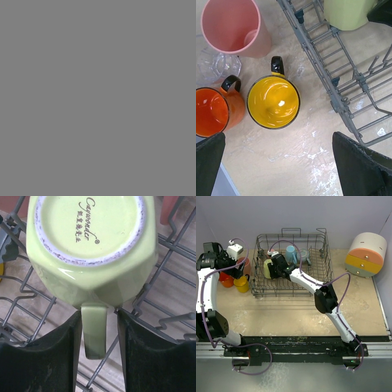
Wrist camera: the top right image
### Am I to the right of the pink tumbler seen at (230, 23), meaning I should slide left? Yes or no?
Yes.

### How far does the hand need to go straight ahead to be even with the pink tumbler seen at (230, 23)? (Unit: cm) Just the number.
22.7

